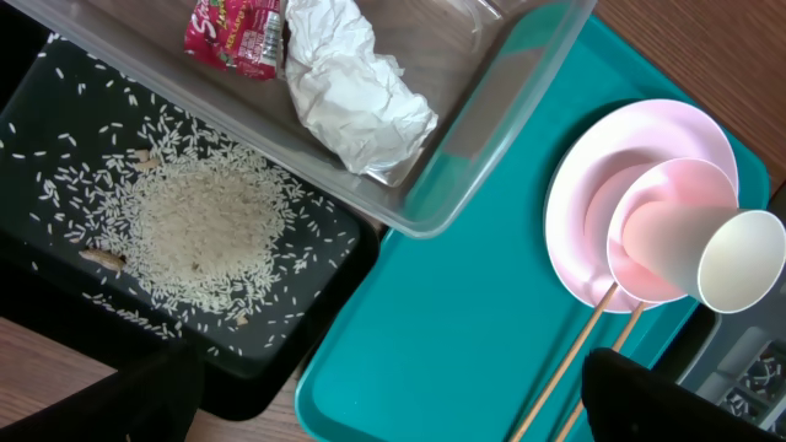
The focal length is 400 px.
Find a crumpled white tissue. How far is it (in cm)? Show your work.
Position in the image: (350, 86)
Edge pixels: (301, 123), (392, 56)
Size in pixels = sqrt((392 - 301)**2 + (123 - 56)**2) = 113 px
True size ~ 7.3 cm
Depth = focal length * true size / size in pixels = 400 * 7.3 / 113 = 25.8 cm
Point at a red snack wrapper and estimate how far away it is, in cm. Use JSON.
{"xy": [235, 31], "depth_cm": 25.8}
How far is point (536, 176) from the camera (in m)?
0.334
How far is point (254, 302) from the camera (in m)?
0.319
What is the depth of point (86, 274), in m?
0.292
